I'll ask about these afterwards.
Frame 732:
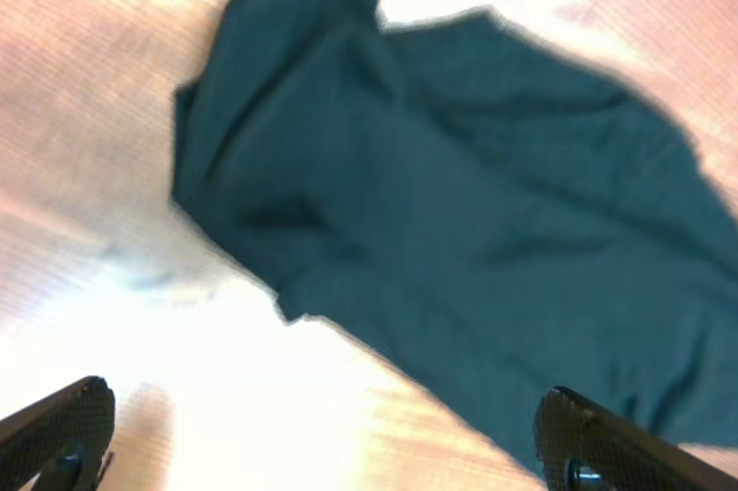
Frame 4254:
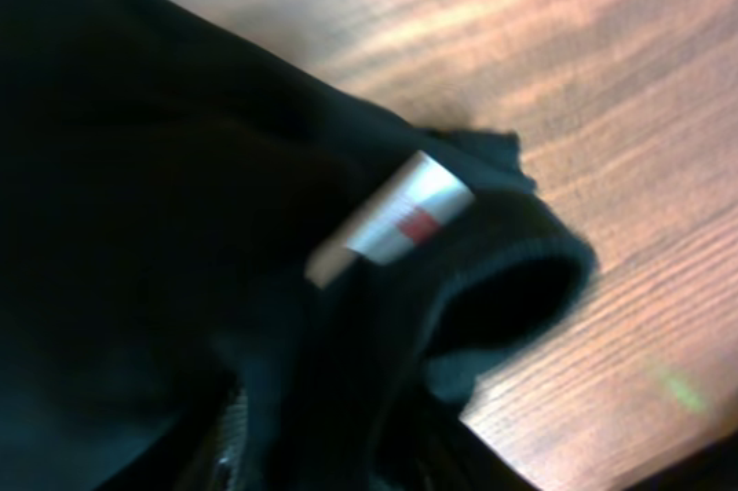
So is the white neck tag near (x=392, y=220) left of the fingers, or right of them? right
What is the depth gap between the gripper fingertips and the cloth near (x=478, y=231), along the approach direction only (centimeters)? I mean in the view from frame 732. 21.9
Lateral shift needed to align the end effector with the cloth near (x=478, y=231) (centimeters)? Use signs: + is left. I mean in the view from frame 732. -10.8
